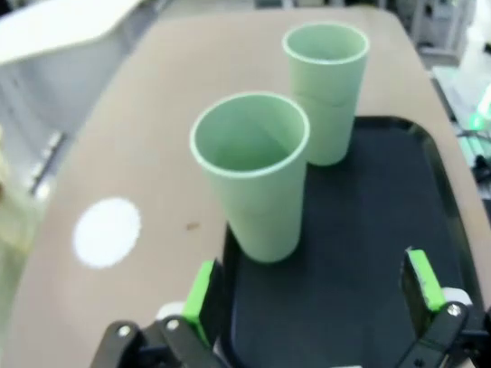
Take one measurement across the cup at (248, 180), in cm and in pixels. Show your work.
Physical span ≈ 7.1 cm
Endpoints: (218, 196), (303, 152)
Span in the image = √((303 - 218)² + (196 - 152)²) = 96 px
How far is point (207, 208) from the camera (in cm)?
38.6
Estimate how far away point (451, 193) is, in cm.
36.4
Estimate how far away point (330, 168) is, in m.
0.42
